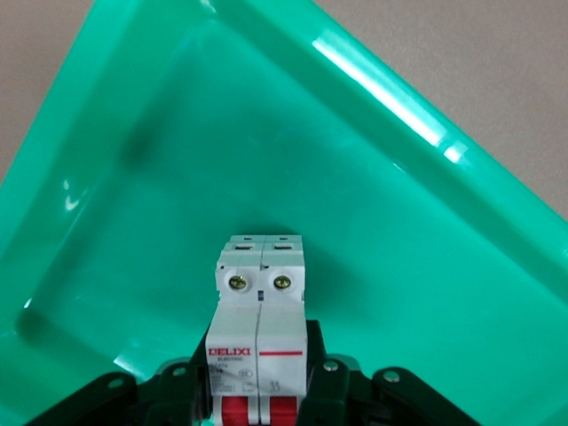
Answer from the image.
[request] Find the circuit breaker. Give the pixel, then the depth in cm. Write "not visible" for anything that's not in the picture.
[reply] <259, 333>, 11.9 centimeters
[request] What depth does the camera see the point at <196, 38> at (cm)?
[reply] 15.1 centimeters
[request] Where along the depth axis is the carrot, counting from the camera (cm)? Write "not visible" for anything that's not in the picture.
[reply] not visible
